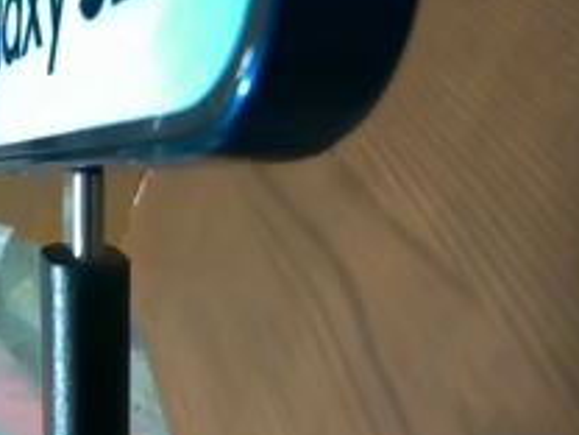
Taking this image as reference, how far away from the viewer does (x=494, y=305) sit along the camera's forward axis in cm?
40.4

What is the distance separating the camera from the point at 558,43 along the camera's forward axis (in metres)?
0.411

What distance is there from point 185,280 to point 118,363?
24.15 inches

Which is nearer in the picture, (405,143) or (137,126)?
(137,126)

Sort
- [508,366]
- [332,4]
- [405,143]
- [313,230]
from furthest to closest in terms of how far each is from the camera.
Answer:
[313,230] > [405,143] > [508,366] > [332,4]

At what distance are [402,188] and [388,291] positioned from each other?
0.053 meters

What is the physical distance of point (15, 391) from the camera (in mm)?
928

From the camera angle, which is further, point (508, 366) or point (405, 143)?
point (405, 143)

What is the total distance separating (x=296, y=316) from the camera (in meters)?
0.540

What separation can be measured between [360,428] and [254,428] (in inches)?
4.26

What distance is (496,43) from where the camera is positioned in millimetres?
444

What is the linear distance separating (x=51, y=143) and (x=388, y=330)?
40.3cm

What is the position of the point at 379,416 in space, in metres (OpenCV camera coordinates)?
(0.041, 0.096, 0.452)

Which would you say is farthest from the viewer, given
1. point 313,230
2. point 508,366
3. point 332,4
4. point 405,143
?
point 313,230

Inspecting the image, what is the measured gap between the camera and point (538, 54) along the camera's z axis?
1.375 ft

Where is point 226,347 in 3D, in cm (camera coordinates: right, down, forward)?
(-4.2, 8.6, 60.7)

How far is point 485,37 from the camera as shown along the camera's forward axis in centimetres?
45.1

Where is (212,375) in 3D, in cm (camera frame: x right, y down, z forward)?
(-5.2, 10.7, 61.9)

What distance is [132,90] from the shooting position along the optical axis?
0.180 feet

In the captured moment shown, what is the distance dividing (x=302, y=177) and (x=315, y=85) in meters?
0.527

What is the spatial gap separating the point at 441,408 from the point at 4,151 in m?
0.360

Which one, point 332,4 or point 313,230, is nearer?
point 332,4

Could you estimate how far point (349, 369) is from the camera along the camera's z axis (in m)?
0.481
